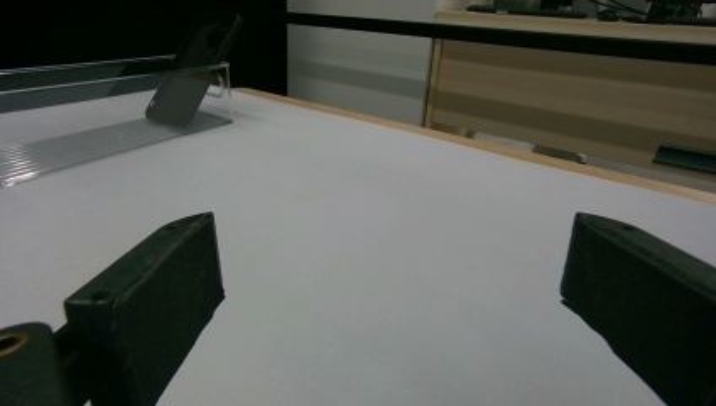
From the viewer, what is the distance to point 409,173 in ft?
1.183

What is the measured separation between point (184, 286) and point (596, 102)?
4.668 feet

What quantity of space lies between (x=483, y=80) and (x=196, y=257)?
4.791 ft

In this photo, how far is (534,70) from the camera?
125.4 centimetres

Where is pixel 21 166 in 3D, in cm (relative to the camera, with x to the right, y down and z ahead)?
(-28.9, -3.2, 31.3)

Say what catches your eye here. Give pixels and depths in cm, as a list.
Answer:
- phone case (189, 71): 40.5 cm

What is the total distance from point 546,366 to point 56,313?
0.249m

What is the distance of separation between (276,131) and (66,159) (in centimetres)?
21.2

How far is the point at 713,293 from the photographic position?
6.2cm

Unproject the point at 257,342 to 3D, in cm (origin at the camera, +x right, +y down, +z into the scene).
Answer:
(-4.9, 6.8, 18.0)

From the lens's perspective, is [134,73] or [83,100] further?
[134,73]

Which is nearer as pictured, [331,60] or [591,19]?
[591,19]

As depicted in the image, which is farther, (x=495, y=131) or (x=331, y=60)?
(x=331, y=60)

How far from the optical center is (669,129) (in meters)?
1.105

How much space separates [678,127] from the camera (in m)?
1.093

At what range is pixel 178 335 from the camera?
0.239 feet

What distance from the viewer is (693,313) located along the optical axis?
0.065 meters

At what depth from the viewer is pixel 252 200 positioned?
11.87 inches
